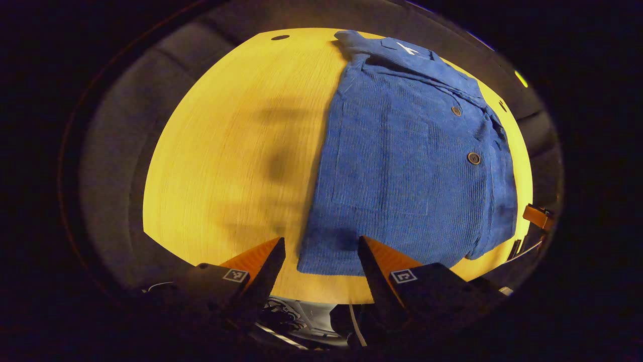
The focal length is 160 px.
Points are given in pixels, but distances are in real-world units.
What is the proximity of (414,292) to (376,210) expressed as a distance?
105mm

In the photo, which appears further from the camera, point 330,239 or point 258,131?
point 258,131

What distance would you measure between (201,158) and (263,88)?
6.52 inches

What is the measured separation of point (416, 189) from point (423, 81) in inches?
8.47

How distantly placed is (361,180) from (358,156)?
30mm

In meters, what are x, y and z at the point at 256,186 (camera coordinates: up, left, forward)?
(-0.002, 0.078, 0.181)

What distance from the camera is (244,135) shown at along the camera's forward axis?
197 millimetres

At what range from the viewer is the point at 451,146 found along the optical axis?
151 millimetres

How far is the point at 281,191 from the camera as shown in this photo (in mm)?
177

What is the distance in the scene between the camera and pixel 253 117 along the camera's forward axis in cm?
20.1

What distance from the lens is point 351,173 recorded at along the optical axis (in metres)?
0.161

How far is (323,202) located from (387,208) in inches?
2.54

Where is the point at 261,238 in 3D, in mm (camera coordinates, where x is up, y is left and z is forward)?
(-70, 71, 170)

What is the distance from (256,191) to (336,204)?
9.6 cm

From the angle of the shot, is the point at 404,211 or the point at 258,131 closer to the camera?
the point at 404,211

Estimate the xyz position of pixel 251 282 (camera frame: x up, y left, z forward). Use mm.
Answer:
(-62, 39, 68)

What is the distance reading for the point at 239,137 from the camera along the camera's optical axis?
0.198m

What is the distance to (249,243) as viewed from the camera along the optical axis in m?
0.170

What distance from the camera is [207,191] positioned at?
0.618ft

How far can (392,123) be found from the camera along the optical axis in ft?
0.542
